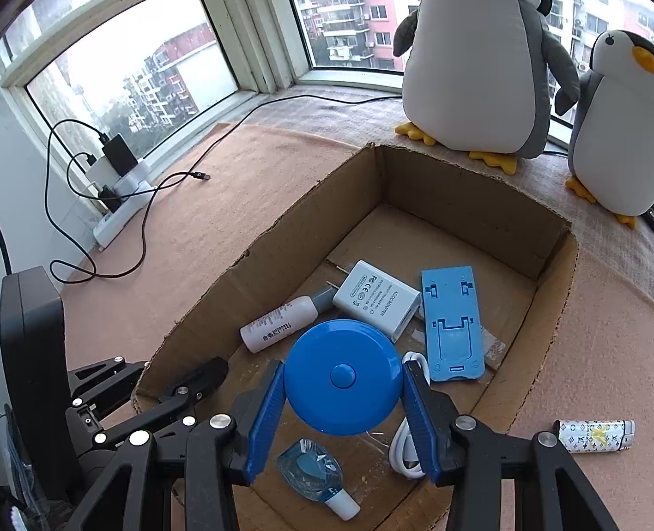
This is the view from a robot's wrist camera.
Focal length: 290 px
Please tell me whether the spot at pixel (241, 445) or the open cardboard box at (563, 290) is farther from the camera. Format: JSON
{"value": "open cardboard box at (563, 290)"}
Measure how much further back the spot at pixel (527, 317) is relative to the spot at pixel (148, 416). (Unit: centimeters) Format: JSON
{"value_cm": 4.2}
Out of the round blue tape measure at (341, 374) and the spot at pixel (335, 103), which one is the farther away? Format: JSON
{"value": "spot at pixel (335, 103)"}
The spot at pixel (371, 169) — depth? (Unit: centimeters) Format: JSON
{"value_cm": 22.1}
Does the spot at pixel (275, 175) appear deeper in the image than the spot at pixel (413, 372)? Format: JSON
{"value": true}
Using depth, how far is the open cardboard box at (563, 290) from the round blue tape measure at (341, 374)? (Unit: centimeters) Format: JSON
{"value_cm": 12.7}
